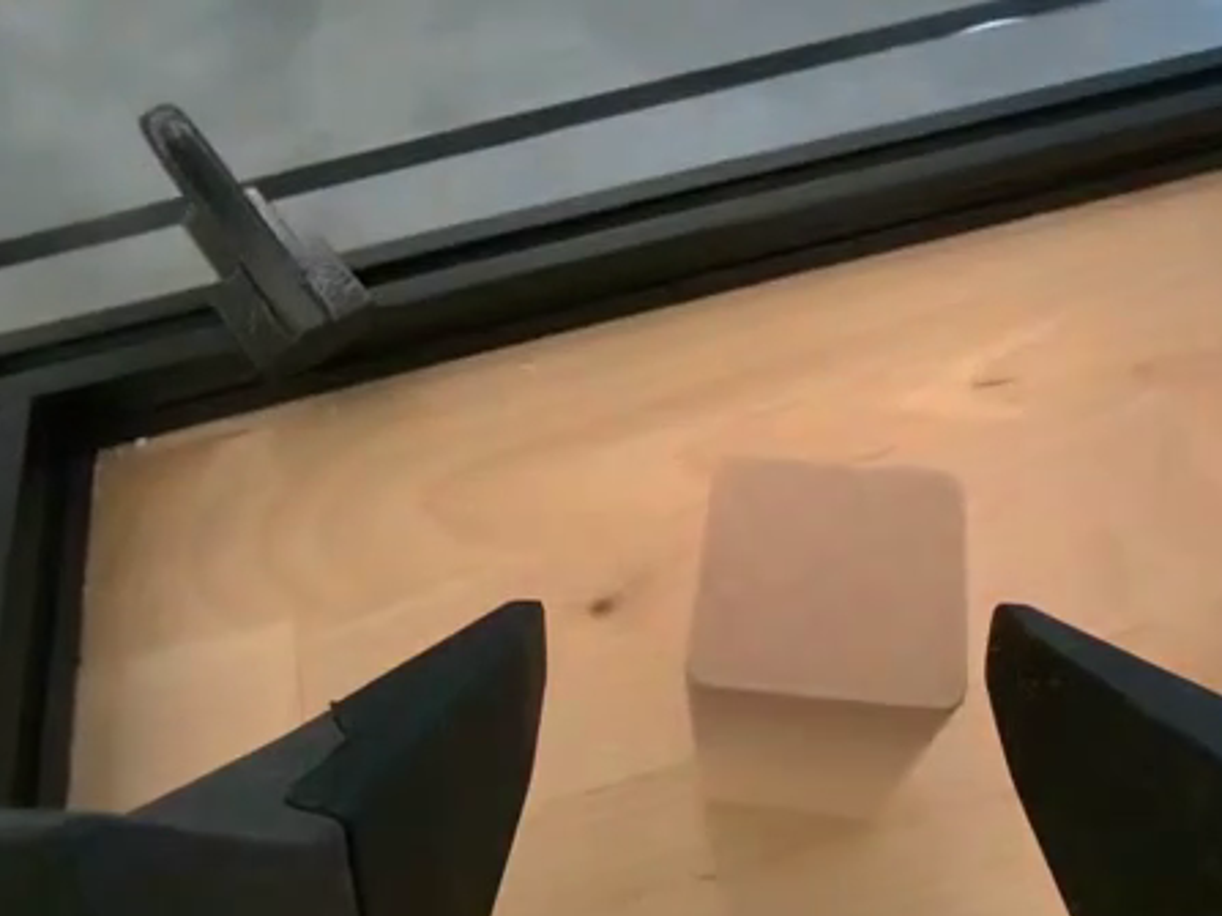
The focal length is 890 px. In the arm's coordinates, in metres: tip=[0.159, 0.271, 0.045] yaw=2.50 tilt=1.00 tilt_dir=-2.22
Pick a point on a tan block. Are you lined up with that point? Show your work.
Tan block: pixel (835, 608)
Spot straight below the gripper: (762, 654)
Error right in the image ≈ 0.008 m
Error up in the image ≈ 0.000 m
Image right, in the arm's axes = (cos(yaw), sin(yaw)) = (cos(2.50), sin(2.50)) = (-0.801, 0.598)
Image up, in the arm's axes = (-sin(yaw), cos(yaw)) = (-0.598, -0.801)
Move = error right * image right + error up * image up = 0.008 * (-0.801, 0.598) + 0.000 * (-0.598, -0.801) = (-0.006, 0.005) m
Target = tip + move = (0.159, 0.271) + (-0.006, 0.005) = (0.153, 0.276) m
Length of the move = sqrt((-0.006)^2 + 0.005^2) = 0.008 m
Lined up (within 0.02 m)? 0.008 < 0.02, so yes
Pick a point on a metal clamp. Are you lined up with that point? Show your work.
Metal clamp: pixel (250, 222)
Spot straight below the gripper: (762, 654)
Error right in the image ≈ -0.097 m
Error up in the image ≈ 0.103 m
Image right, in the arm's axes = (cos(yaw), sin(yaw)) = (cos(2.50), sin(2.50)) = (-0.801, 0.598)
Image up, in the arm's axes = (-sin(yaw), cos(yaw)) = (-0.598, -0.801)
Move = error right * image right + error up * image up = -0.097 * (-0.801, 0.598) + 0.103 * (-0.598, -0.801) = (0.016, -0.141) m
Target = tip + move = (0.159, 0.271) + (0.016, -0.141) = (0.175, 0.130) m
Length of the move = sqrt(0.016^2 + (-0.141)^2) = 0.142 m
Lined up (within 0.02 m)? 0.142 >= 0.02, so no
